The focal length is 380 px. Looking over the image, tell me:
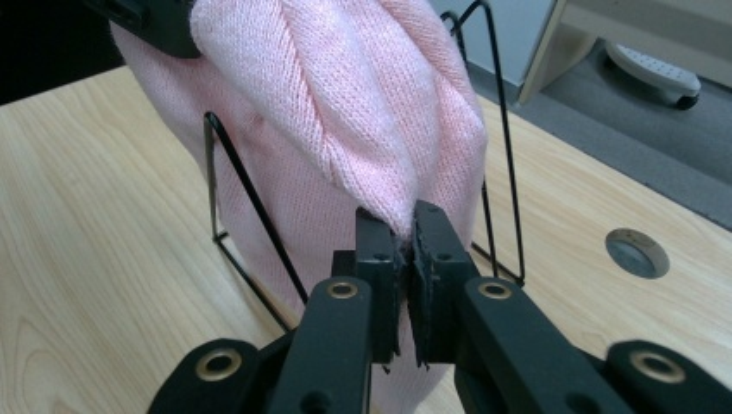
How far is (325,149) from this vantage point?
0.305ft

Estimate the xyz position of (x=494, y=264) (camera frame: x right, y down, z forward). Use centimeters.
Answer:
(10.1, 4.5, 29.2)

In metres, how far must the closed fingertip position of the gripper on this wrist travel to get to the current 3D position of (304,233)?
0.046

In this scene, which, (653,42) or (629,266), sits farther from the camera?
(653,42)

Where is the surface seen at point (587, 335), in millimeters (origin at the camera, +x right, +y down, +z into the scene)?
(159, 92, 266)

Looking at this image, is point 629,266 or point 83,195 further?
point 83,195

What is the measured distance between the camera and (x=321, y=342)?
5.6 cm

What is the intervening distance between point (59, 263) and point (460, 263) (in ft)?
1.090

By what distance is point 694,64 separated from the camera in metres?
1.011

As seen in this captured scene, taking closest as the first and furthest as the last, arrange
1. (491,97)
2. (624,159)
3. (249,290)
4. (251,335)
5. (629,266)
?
(251,335)
(249,290)
(629,266)
(624,159)
(491,97)

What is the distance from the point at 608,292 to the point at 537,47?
48.11 inches

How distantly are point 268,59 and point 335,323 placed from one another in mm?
67

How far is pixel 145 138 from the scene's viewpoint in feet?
1.247

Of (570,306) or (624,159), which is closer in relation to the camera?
(570,306)

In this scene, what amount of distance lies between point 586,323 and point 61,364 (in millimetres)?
359

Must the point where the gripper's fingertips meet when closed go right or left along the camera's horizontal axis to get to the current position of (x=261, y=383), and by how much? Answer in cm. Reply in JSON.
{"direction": "left", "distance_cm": 2.4}

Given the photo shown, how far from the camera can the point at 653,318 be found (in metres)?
0.276

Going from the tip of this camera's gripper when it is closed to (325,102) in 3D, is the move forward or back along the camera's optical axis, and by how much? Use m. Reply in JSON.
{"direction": "back", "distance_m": 0.021}

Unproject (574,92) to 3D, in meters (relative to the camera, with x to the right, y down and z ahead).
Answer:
(0.833, -0.457, 1.488)

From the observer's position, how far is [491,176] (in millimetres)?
362

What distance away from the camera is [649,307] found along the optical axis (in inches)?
11.06

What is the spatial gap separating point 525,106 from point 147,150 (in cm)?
138.5

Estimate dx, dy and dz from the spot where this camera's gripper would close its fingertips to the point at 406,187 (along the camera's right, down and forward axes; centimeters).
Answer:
(0.2, -1.2, -1.6)

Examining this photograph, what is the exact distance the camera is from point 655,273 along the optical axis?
30.4 cm

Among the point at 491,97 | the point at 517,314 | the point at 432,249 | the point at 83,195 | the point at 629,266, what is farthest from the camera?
the point at 491,97

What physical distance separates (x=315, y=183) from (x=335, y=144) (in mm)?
32

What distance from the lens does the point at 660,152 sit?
4.175ft
